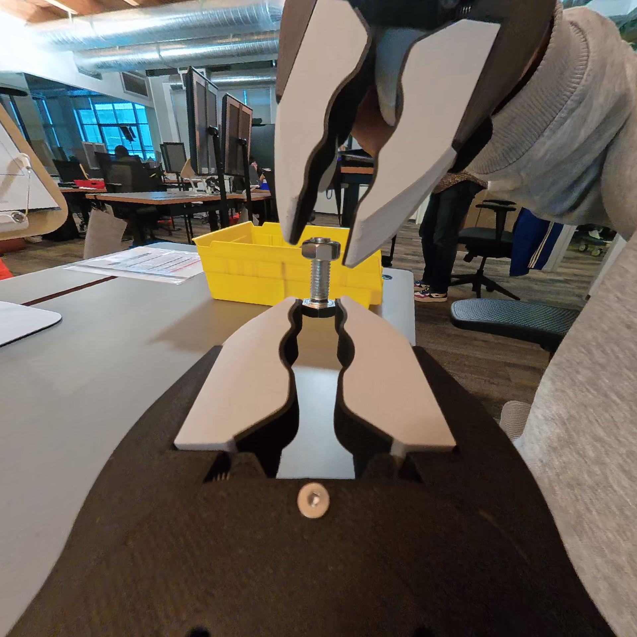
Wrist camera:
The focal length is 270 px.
What is the depth value of the point at (508, 384)? Round it.
144 centimeters
Which sits further from the lens, the point at (9, 80) or the point at (595, 383)?
The point at (9, 80)
Is the point at (343, 200) nearer than 300 centimeters to the camera or not? True or false?
True
Depth reading at the point at (254, 375)? Round it.
8 centimeters
Find the depth of the point at (349, 344). Round it.
10 centimeters
Say the depth of the point at (320, 125). Round it.
11 centimeters
